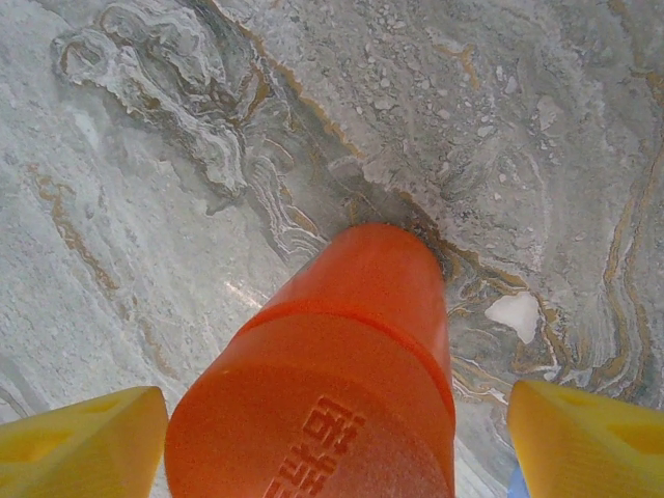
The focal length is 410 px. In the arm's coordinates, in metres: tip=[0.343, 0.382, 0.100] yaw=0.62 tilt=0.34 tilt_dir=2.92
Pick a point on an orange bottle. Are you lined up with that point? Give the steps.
Orange bottle: at (326, 402)
Spot straight below the gripper: (337, 402)
Gap right in the picture ≈ 0.005 m (measured parallel to the ground, though from here the point appears left of the landing spot)
Gap up in the picture ≈ 0.020 m
Picture right, in the arm's axes = (cos(yaw), sin(yaw)) = (cos(0.62), sin(0.62)) = (0.814, 0.581)
Picture up, in the arm's axes = (-sin(yaw), cos(yaw)) = (-0.581, 0.814)
Move = gap right × picture right + gap up × picture up = 0.005 × (0.814, 0.581) + 0.020 × (-0.581, 0.814) = (-0.008, 0.019) m
Target = tip + move = (0.343, 0.382) + (-0.008, 0.019) = (0.335, 0.401) m
Length of the move = √((-0.008)² + 0.019²) = 0.021 m
Lined up (within 0.02 m)? 0.021 ≥ 0.02, so no
